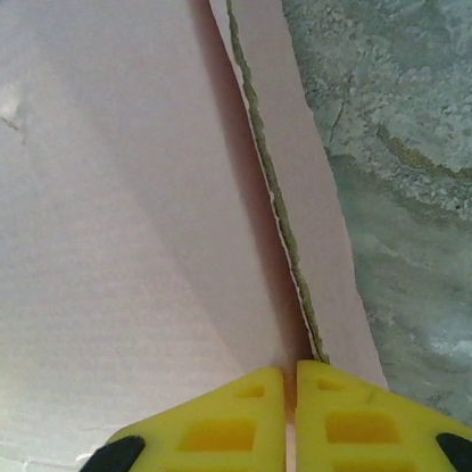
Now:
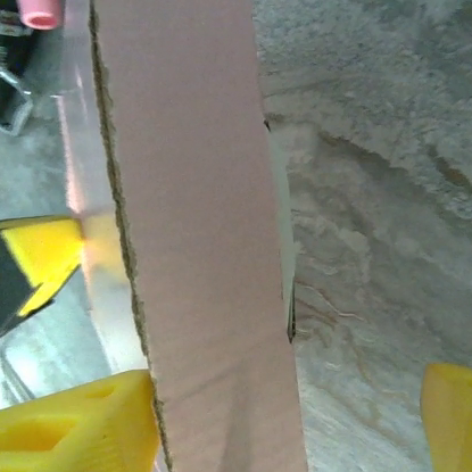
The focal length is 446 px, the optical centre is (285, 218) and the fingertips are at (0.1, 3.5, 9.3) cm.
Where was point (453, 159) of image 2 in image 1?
[409, 139]
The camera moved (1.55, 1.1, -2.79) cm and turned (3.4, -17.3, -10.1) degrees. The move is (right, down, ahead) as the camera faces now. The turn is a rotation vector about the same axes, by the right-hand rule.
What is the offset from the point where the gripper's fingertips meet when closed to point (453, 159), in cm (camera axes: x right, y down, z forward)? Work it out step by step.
Same point in image 1: (409, 139)
Lens distortion: small
Without the rotation = (409, 139) rotated by (-3.4, 17.3, 10.1) degrees = (583, 196)
Disparity in x = 583 - 453 = 130 px
Pixels from centre = 583 - 285 = 298 px
Depth = (focal length * move right - pixels from centre * move ahead) / disparity = (446 * 1.55 - 298 * (-2.79)) / 130 = (691.3 - (-831.42)) / 130 = 1522.72 / 130 = 11.7 cm
Right of the camera = (x - centre x) * depth / focal length = (453 - 285) * 11.7 / 446 = 4.4 cm
Down from the camera = (y - centre y) * depth / focal length = (159 - 218) * 11.7 / 446 = -1.5 cm
From the fingertips = (right, down, depth) - fingertips = (4.4, -1.5, 11.7) - (0.1, 3.5, 9.3) = (4.3, -5.0, 2.4) cm
Would closing now pinch that exact spot? no
